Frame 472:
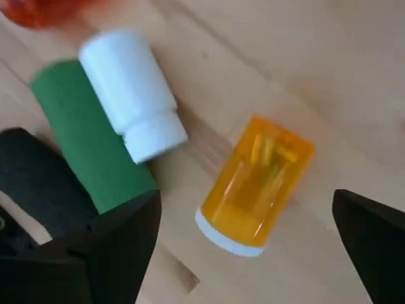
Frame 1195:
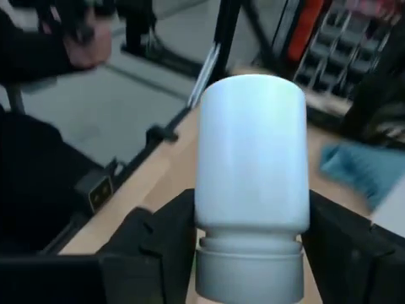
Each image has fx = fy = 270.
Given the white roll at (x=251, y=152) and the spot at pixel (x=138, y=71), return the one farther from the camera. The spot at pixel (x=138, y=71)
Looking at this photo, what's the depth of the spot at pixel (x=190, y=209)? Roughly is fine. 87 mm
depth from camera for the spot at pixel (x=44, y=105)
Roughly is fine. 1640 mm
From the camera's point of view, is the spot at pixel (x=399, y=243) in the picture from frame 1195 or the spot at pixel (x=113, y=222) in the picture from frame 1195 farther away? The spot at pixel (x=113, y=222) in the picture from frame 1195
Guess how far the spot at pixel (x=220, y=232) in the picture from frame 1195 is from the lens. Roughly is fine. 86 mm
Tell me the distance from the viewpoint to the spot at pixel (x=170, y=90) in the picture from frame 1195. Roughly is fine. 1951 mm
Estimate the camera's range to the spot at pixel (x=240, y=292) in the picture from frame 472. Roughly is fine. 206 mm
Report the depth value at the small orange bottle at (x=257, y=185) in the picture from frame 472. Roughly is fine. 149 mm
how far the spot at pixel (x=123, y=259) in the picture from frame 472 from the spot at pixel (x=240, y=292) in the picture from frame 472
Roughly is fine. 161 mm
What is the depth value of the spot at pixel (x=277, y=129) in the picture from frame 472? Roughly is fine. 150 mm
